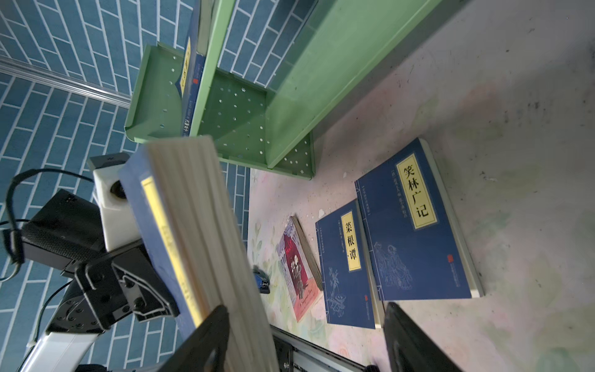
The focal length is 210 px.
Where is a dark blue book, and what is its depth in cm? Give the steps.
Position in the image: (422, 264)
Opposite edges: (368, 246), (455, 215)
Apparent span = sqrt((455 - 368)^2 + (246 - 215)^2) = 92 px
Actual span: about 12.5 cm
Depth = focal length * actual span / apparent span = 210 * 12.5 / 92 = 28.5 cm
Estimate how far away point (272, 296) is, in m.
0.604
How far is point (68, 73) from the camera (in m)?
0.695
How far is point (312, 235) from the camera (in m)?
0.485
